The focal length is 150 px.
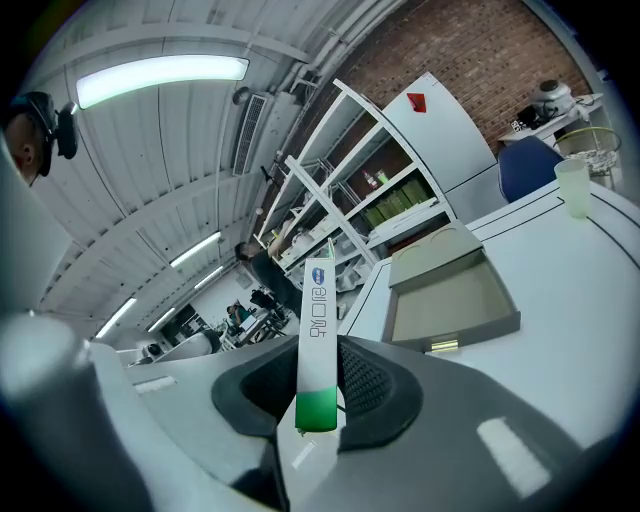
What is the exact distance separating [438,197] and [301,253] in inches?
79.64

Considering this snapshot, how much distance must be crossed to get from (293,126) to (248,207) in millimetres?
2557

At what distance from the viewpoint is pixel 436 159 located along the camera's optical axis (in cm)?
87.1

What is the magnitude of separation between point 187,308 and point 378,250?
606.0 cm

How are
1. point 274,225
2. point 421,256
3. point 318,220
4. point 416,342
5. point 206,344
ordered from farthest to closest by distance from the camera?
point 274,225
point 318,220
point 421,256
point 416,342
point 206,344

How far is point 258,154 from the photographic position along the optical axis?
1.889 m

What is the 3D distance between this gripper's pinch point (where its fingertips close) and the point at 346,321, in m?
0.390

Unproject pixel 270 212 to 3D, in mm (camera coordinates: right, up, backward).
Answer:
(-804, 746, -2335)

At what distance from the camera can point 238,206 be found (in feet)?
10.774

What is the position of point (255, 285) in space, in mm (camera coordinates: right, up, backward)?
(-2225, -940, -4944)

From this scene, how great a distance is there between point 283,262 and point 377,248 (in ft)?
6.274

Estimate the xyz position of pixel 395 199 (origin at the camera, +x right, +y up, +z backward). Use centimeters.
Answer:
(80.8, 63.0, -145.9)

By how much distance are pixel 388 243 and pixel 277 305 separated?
383.5 cm

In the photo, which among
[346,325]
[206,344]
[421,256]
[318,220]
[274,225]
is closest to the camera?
[206,344]

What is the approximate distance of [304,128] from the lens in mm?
1834

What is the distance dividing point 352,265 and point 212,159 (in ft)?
8.259

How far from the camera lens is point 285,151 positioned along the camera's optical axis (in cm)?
219.9

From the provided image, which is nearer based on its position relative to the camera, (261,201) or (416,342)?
(416,342)

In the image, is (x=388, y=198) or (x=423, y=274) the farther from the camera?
(x=388, y=198)

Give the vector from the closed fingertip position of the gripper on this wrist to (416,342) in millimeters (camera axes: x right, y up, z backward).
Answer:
(166, -86, -99)

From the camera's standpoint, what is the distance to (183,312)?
397.7cm

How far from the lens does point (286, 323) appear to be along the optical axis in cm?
321.8

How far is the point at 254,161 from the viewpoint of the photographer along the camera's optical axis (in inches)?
77.42

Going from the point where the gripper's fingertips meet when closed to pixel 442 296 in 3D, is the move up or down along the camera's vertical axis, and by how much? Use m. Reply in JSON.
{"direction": "down", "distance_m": 0.028}

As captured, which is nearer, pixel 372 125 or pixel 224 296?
pixel 372 125

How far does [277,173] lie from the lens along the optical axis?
2.623 m

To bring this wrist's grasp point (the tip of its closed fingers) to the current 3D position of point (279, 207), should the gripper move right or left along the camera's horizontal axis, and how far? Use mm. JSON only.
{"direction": "left", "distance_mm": 674}
